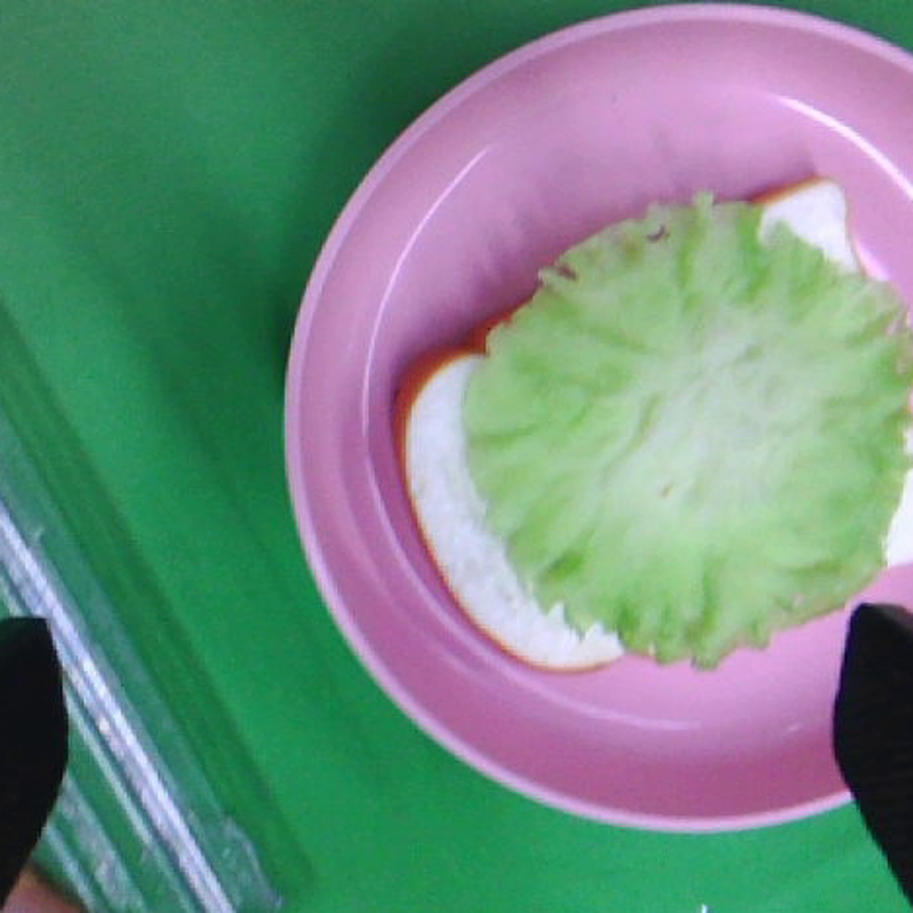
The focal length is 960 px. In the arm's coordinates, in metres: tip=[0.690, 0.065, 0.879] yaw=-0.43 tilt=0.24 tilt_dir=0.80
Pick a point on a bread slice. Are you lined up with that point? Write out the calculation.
Bread slice: pixel (469, 555)
Spot straight below the gripper: (402, 483)
Gap right in the image ~ 0.017 m
Gap up in the image ~ -0.018 m
Image right, in the arm's axes = (cos(yaw), sin(yaw)) = (cos(-0.43), sin(-0.43)) = (0.909, -0.417)
Image up, in the arm's axes = (-sin(yaw), cos(yaw)) = (0.417, 0.909)
Move = gap right * image right + gap up * image up = 0.017 * (0.909, -0.417) + (-0.018) * (0.417, 0.909) = (0.008, -0.023) m
Goal = tip + move = (0.690, 0.065) + (0.008, -0.023) = (0.698, 0.042) m
Length of the move = sqrt(0.008**2 + (-0.023)**2) = 0.024 m
Lined up (within 0.02 m)? 0.024 >= 0.02, so no
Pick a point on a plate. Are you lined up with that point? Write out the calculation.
Plate: pixel (625, 112)
Spot straight below the gripper: (402, 483)
Gap right in the image ~ 0.056 m
Gap up in the image ~ 0.094 m
Image right, in the arm's axes = (cos(yaw), sin(yaw)) = (cos(-0.43), sin(-0.43)) = (0.909, -0.417)
Image up, in the arm's axes = (-sin(yaw), cos(yaw)) = (0.417, 0.909)
Move = gap right * image right + gap up * image up = 0.056 * (0.909, -0.417) + 0.094 * (0.417, 0.909) = (0.090, 0.062) m
Goal = tip + move = (0.690, 0.065) + (0.090, 0.062) = (0.780, 0.127) m
Length of the move = sqrt(0.090**2 + 0.062**2) = 0.109 m
Lined up (within 0.02 m)? 0.109 >= 0.02, so no
